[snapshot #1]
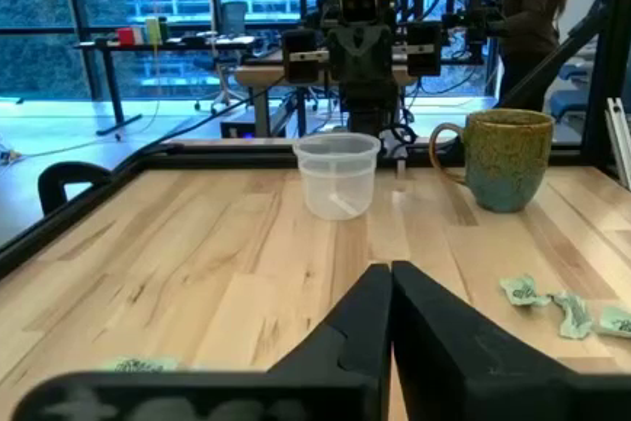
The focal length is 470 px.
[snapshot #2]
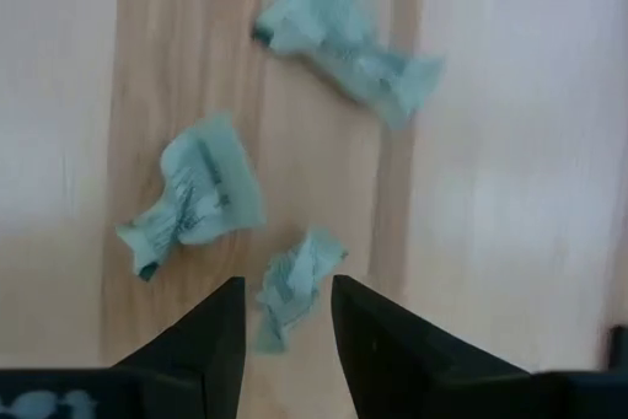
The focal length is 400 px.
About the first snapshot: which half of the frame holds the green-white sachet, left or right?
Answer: right
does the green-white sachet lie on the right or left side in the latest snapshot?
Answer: left
